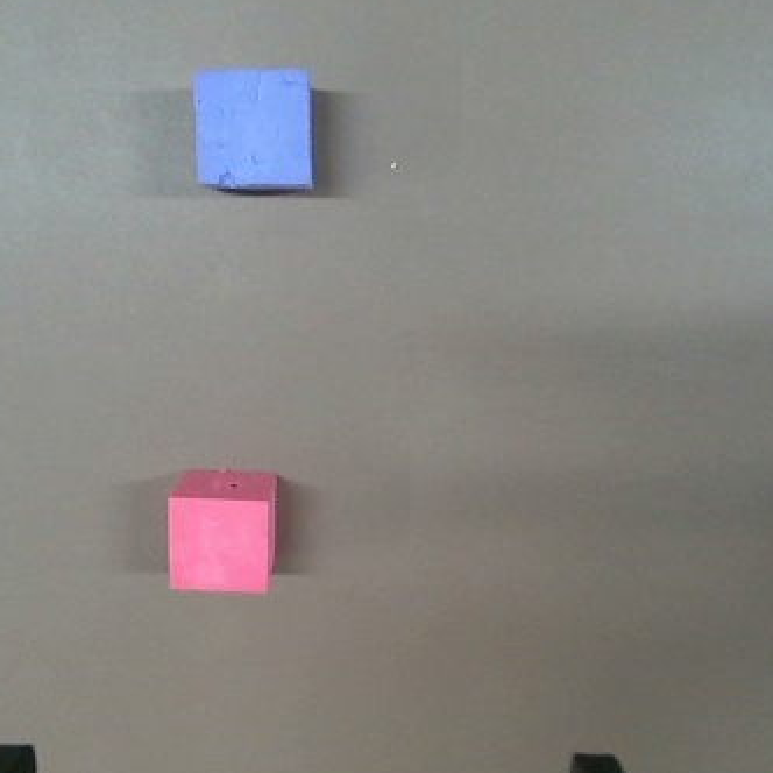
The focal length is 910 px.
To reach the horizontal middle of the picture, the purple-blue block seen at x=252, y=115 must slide right.
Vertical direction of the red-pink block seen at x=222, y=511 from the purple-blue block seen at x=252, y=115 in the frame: down
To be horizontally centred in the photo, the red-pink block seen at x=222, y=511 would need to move right.
